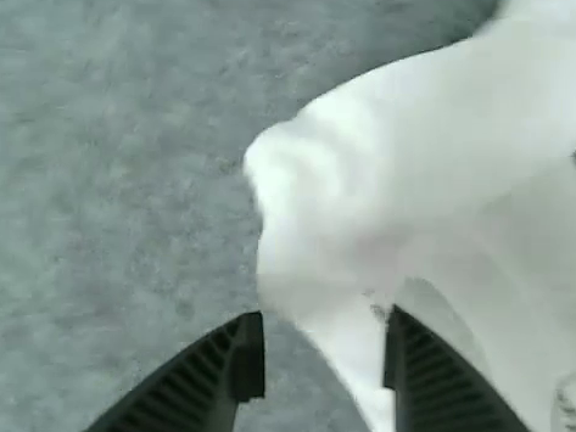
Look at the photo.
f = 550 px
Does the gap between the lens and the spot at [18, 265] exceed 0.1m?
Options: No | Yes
Yes
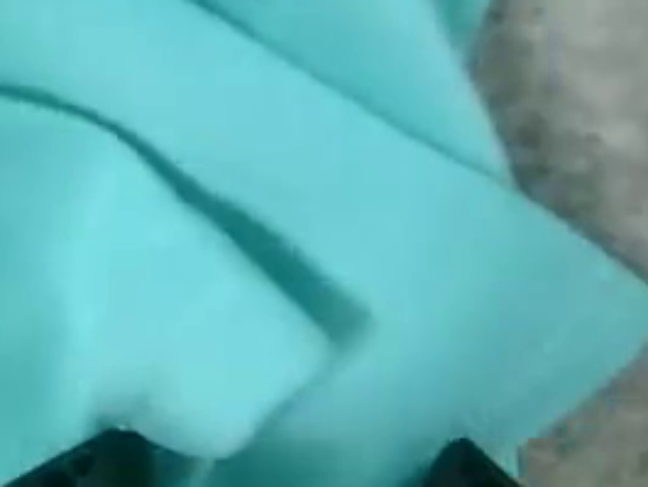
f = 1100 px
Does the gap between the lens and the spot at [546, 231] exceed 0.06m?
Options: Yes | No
Yes
